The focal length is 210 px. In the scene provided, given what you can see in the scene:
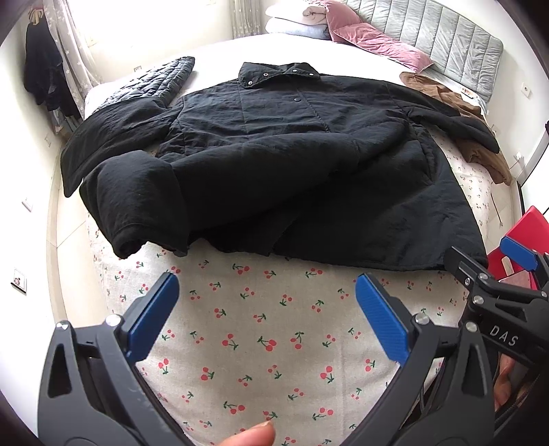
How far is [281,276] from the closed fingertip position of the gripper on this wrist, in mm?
81

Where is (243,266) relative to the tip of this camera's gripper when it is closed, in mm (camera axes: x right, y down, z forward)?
(-24, 17, 83)

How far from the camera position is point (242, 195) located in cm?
17.5

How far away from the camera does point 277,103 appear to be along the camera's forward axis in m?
0.388

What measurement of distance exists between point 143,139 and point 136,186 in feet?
0.961

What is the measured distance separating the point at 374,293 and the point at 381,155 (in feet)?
0.765

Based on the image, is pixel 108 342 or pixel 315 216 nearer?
pixel 108 342

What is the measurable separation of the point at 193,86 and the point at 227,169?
606 millimetres

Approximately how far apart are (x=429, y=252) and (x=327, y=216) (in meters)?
0.128

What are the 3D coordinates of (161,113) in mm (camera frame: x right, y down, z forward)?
(-237, -234, 395)

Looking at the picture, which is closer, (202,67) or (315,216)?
(315,216)

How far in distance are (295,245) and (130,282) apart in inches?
7.53

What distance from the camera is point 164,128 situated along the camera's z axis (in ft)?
1.140

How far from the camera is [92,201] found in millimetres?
121

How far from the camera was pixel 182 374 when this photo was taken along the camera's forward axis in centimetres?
14.7

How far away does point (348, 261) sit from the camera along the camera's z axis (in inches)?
7.43

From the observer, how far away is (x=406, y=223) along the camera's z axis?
20.9 centimetres

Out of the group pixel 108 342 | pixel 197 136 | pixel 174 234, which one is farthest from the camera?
pixel 197 136

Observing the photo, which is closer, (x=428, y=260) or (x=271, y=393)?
(x=271, y=393)

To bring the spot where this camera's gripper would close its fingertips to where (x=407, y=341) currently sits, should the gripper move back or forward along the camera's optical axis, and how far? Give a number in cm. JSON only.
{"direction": "back", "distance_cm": 7.4}

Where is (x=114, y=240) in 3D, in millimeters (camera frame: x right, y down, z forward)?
(-97, 15, 109)

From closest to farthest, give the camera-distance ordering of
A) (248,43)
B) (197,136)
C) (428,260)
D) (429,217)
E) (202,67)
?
(428,260)
(429,217)
(197,136)
(202,67)
(248,43)

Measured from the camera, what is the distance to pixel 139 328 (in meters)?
0.065

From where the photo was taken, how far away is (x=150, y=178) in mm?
124

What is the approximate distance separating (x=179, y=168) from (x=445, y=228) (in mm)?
293

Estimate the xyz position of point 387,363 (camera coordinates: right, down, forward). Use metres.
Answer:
(0.116, 0.141, 0.141)

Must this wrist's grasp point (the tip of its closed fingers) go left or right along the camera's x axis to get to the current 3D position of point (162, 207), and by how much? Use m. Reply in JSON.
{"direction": "left", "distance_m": 0.068}
